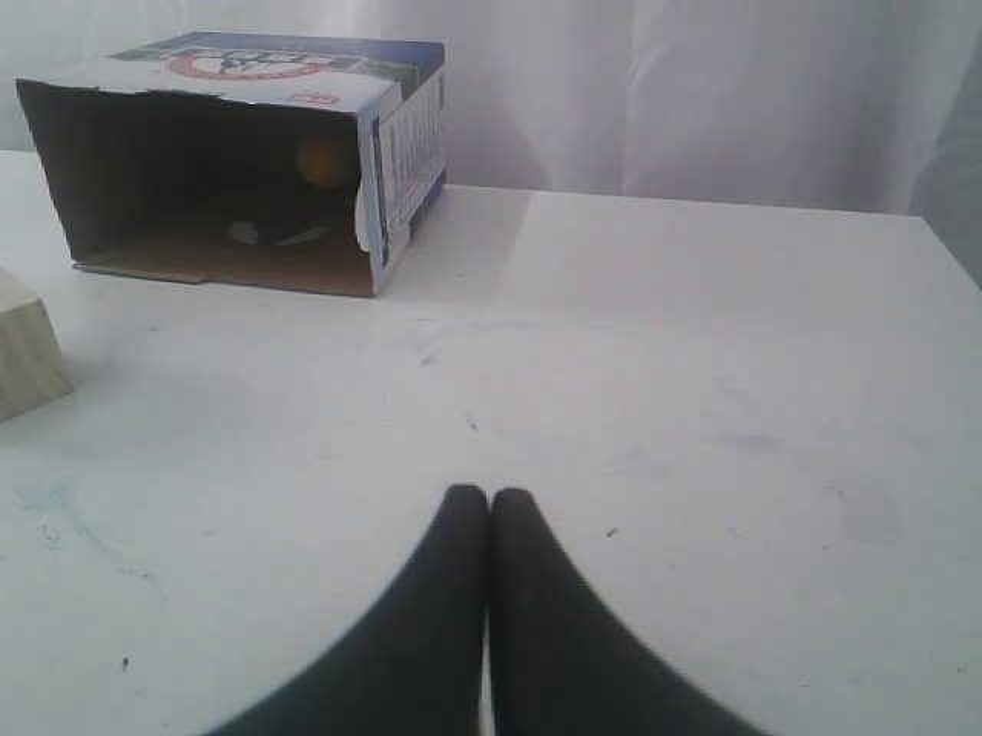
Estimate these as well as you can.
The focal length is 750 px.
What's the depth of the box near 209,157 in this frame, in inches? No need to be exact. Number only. 26
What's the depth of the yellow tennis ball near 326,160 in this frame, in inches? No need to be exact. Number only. 25
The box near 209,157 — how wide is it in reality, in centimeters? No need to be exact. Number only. 30
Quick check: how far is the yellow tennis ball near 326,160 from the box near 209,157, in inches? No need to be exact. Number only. 4
